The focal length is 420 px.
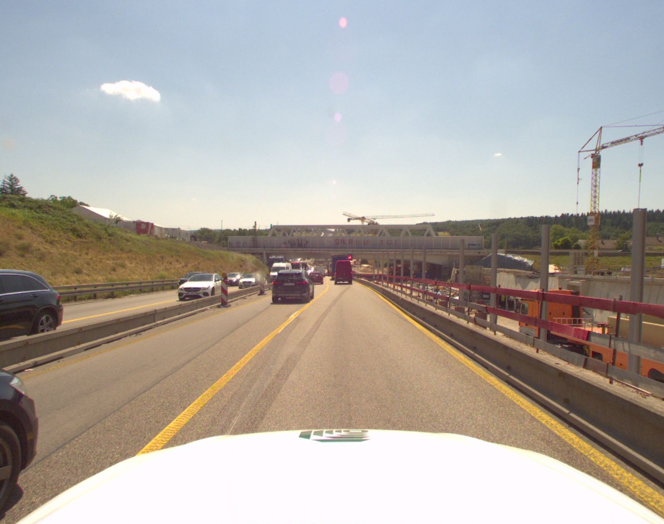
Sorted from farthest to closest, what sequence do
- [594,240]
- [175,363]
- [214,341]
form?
[594,240] → [214,341] → [175,363]

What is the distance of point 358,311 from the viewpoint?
15.8 m

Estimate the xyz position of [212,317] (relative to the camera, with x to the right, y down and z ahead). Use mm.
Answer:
(-4027, 1856, 14103)

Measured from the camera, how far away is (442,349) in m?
8.00

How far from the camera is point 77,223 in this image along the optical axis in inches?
1591

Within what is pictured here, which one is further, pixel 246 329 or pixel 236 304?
pixel 236 304

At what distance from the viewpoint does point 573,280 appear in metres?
50.8

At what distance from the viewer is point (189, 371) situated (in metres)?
6.44

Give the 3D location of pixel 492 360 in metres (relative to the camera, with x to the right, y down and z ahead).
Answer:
(2.42, 1.48, 6.43)

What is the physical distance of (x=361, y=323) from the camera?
1201 centimetres

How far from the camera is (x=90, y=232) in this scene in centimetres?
4146

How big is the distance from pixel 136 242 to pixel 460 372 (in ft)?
163

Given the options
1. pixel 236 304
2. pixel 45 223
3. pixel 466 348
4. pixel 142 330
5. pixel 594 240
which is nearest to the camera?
pixel 466 348

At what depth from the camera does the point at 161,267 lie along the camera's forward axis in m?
47.1

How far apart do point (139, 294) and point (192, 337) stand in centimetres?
2125

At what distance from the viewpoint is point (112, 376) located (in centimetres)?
618

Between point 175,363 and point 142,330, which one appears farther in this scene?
point 142,330

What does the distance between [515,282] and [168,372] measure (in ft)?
221

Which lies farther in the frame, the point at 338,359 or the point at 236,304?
the point at 236,304

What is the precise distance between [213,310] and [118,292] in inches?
534

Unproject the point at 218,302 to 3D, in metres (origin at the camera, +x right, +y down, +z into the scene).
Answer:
(-5.19, 1.82, 19.18)

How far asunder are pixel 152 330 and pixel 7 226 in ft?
92.4

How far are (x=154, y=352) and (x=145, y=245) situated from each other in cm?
4707
